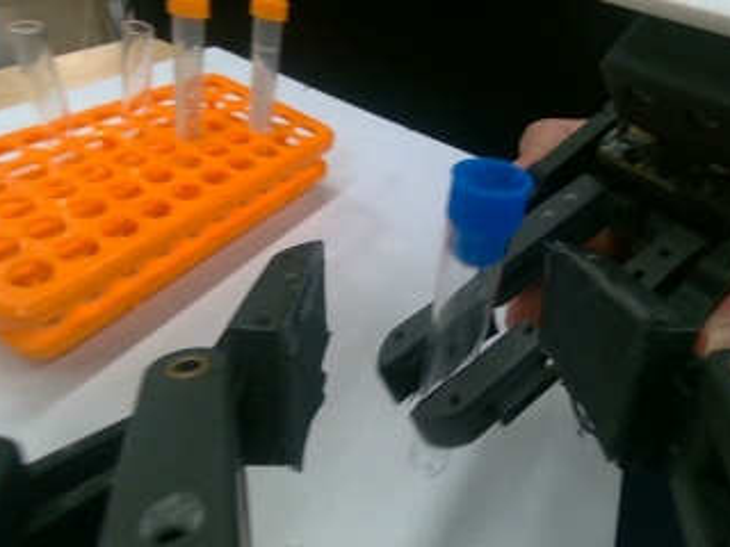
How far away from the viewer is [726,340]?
12.2 centimetres

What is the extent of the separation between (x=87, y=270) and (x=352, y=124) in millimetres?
315

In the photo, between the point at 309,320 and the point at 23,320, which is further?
the point at 23,320

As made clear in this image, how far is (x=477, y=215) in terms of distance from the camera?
0.098 m

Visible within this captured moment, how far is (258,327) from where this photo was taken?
0.075 meters

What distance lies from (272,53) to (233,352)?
11.33 inches

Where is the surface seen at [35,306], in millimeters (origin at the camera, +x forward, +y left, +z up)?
(211, 137, -14)

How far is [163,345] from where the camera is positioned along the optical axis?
0.264 meters

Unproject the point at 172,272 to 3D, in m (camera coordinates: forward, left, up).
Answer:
(0.278, 0.106, 0.001)

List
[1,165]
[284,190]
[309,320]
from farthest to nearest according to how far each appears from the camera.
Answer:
[284,190] > [1,165] > [309,320]

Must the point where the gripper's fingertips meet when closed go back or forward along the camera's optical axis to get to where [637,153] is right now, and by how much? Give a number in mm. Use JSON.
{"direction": "forward", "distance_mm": 34}

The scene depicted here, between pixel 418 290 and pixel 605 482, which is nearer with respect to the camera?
pixel 605 482

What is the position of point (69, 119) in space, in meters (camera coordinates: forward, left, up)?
(0.280, 0.164, 0.086)

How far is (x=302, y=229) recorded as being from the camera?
35.4 cm

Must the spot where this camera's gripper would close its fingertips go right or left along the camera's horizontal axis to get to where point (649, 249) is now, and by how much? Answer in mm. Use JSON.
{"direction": "right", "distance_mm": 64}

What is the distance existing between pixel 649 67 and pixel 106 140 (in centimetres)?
29.9

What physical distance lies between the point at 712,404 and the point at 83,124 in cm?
35.6

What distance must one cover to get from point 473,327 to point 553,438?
17.9cm

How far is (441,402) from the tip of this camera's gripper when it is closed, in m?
0.033

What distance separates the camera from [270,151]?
13.28 inches

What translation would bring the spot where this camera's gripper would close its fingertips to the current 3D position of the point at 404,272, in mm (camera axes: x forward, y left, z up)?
(228, -13, 3)

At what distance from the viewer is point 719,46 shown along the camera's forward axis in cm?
10.8

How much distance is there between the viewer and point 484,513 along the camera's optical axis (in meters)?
0.226

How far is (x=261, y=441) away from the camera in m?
0.080

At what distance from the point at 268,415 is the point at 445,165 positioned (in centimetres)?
40.8

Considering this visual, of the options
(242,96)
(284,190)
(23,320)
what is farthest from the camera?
(242,96)
